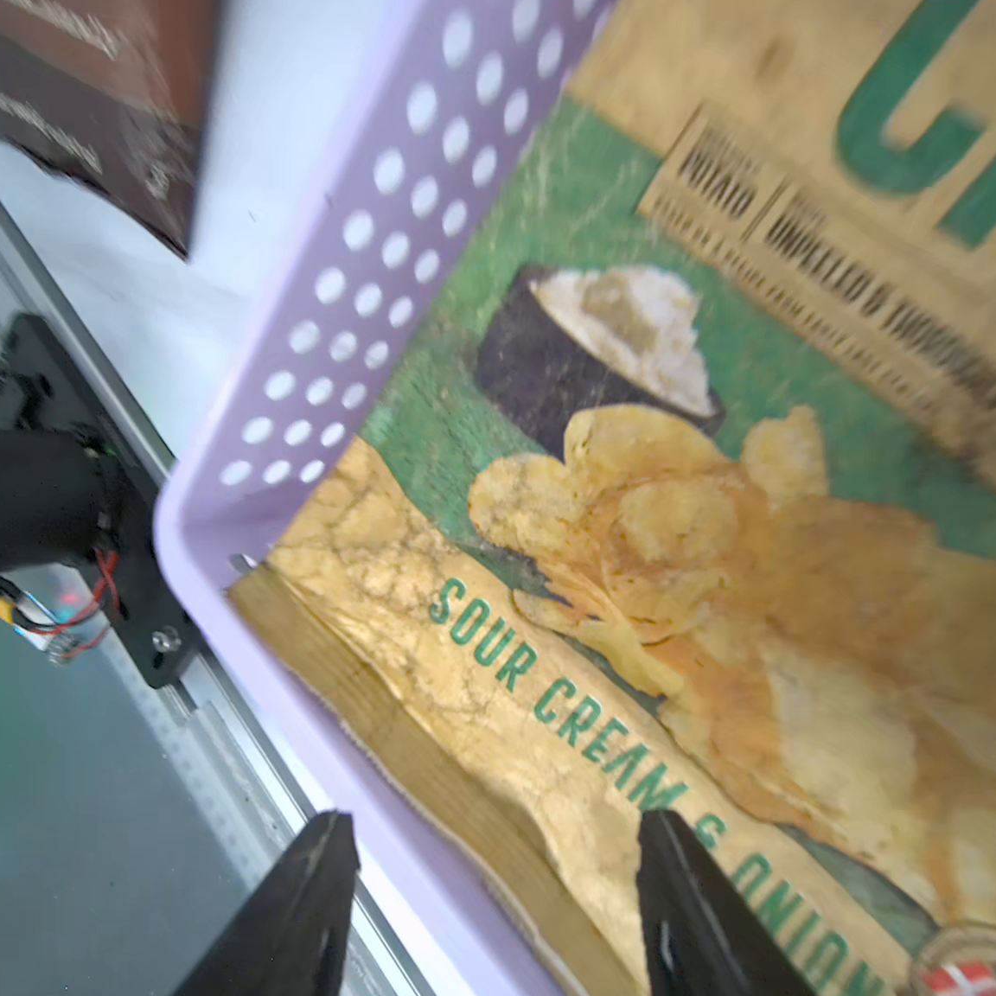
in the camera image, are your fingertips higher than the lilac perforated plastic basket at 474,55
no
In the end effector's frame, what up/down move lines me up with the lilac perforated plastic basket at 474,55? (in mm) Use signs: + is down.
-116
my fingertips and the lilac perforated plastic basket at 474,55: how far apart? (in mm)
153
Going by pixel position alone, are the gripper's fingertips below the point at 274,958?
no
